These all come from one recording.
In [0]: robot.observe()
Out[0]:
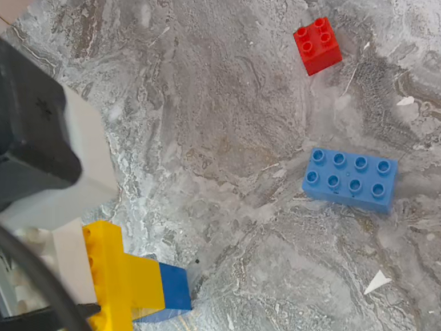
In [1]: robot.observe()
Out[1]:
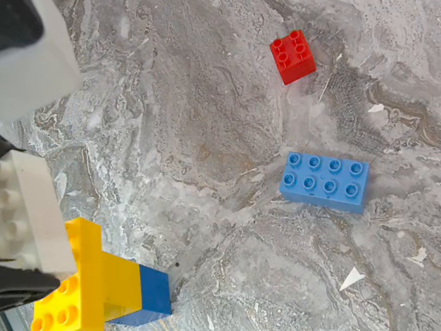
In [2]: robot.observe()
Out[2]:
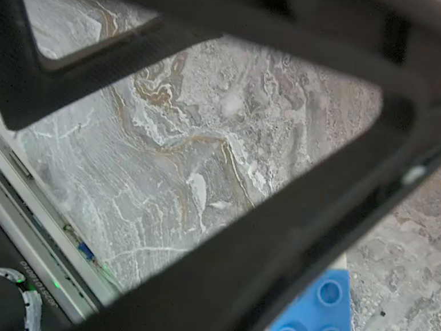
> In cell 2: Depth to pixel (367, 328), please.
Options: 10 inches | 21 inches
10 inches
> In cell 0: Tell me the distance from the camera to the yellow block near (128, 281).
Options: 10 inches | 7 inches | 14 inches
10 inches
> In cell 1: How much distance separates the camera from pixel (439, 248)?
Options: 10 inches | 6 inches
10 inches
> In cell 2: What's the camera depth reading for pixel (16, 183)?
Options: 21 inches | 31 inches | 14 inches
14 inches
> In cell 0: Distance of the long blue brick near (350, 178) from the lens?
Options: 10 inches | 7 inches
10 inches
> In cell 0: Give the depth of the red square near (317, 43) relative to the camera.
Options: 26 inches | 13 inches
13 inches
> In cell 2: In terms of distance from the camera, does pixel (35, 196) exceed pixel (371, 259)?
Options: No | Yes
Yes
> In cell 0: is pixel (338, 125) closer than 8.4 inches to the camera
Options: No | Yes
No
